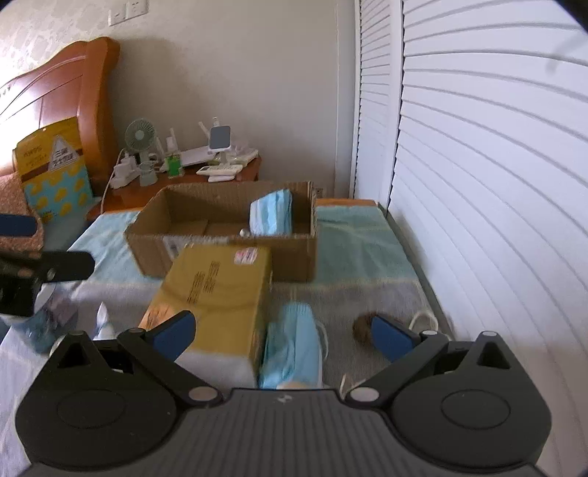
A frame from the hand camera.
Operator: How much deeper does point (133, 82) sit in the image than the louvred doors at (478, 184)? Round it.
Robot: roughly 22 in
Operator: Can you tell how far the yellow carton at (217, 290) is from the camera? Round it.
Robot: roughly 9 in
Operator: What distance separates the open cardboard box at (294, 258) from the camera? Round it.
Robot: roughly 11 in
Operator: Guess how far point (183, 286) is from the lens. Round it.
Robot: roughly 9 in
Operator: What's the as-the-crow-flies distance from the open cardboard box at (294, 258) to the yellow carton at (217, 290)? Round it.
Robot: roughly 4 in
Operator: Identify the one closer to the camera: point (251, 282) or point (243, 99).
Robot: point (251, 282)
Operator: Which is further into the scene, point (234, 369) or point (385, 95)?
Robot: point (385, 95)
